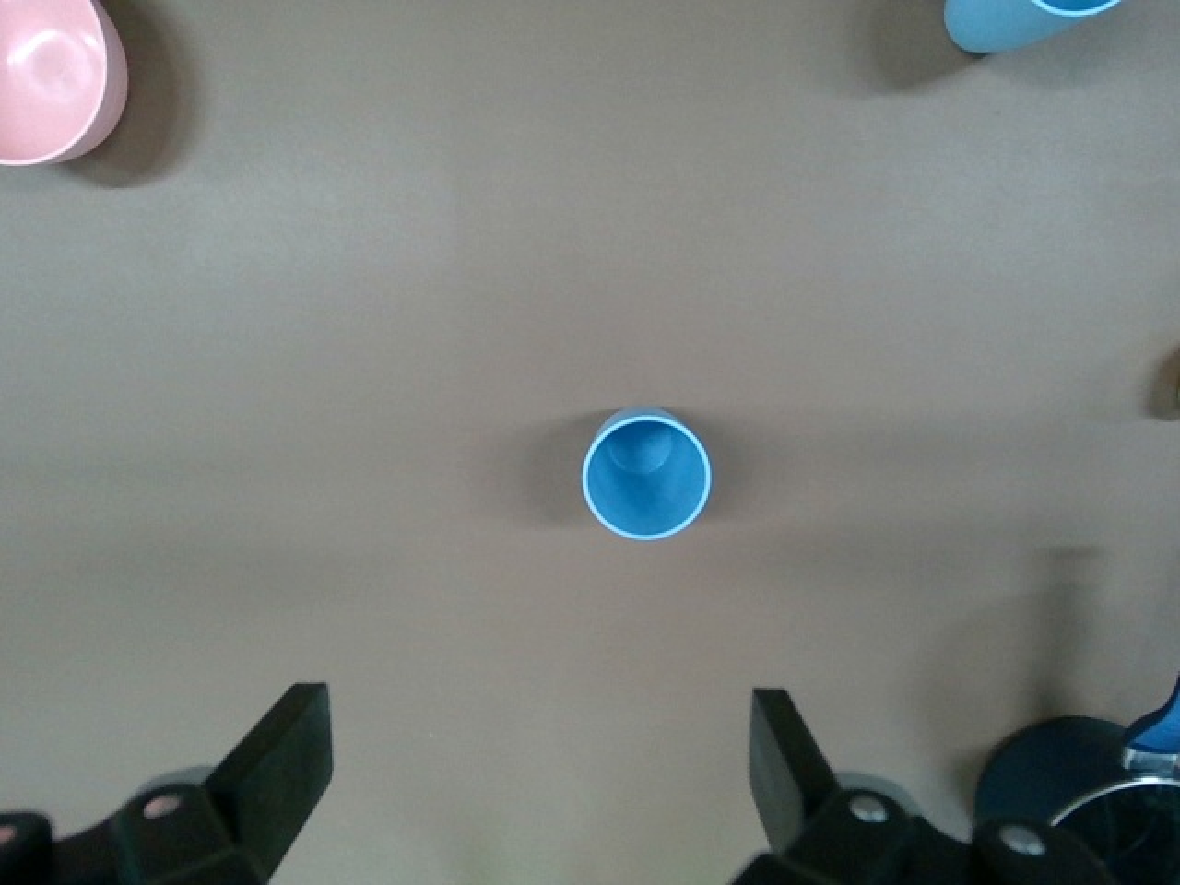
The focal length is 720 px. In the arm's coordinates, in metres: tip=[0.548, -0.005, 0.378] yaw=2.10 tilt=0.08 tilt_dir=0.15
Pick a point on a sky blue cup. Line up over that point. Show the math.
Sky blue cup: at (646, 469)
Spot straight below the gripper: (585, 455)
Gap right in the picture ≈ 0.042 m
Gap up in the picture ≈ -0.031 m
Picture right, in the arm's axes = (cos(yaw), sin(yaw)) = (cos(2.10), sin(2.10)) = (-0.505, 0.863)
Picture up, in the arm's axes = (-sin(yaw), cos(yaw)) = (-0.863, -0.505)
Move = gap right · picture right + gap up · picture up = 0.042 · (-0.505, 0.863) + (-0.031) · (-0.863, -0.505) = (0.006, 0.052) m
Target = tip + move = (0.548, -0.005) + (0.006, 0.052) = (0.554, 0.047) m
Length of the move = √(0.006² + 0.052²) = 0.052 m
Lined up already (within 0.02 m)? 0.052 ≥ 0.02, so no
